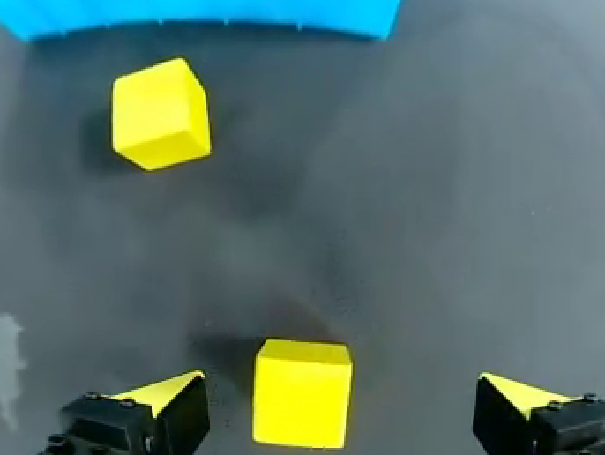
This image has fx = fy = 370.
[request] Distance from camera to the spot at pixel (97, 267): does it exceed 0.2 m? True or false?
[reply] false
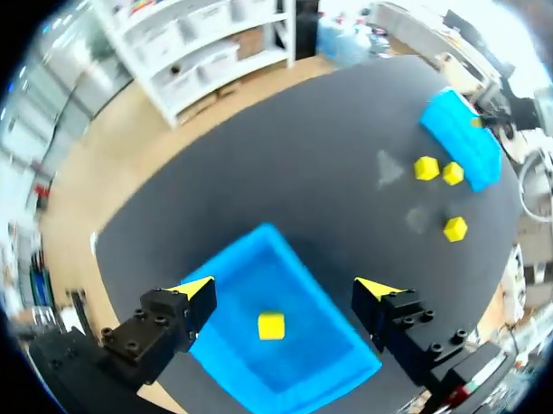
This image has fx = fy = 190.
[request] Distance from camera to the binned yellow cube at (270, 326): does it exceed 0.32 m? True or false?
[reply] false
